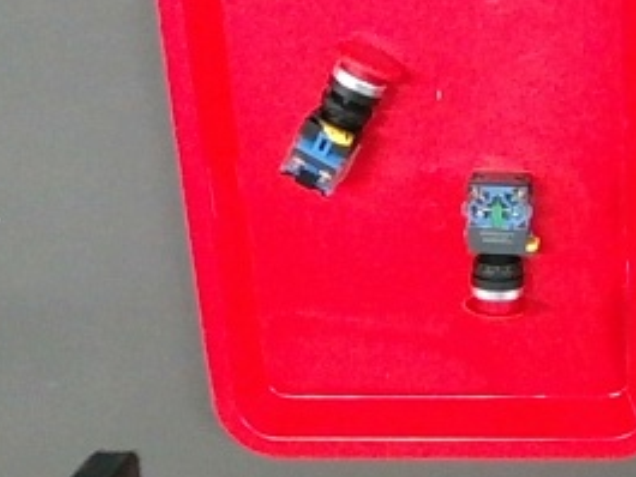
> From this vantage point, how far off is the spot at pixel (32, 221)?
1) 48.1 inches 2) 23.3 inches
2)
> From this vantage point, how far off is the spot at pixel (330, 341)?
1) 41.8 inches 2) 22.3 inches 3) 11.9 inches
2)
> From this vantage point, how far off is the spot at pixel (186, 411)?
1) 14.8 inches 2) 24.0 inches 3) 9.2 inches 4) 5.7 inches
2)
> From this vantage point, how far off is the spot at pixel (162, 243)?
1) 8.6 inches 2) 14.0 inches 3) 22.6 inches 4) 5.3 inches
3)
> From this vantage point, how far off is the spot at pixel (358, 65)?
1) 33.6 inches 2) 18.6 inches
2)
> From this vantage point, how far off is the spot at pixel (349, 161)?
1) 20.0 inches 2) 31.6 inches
1)
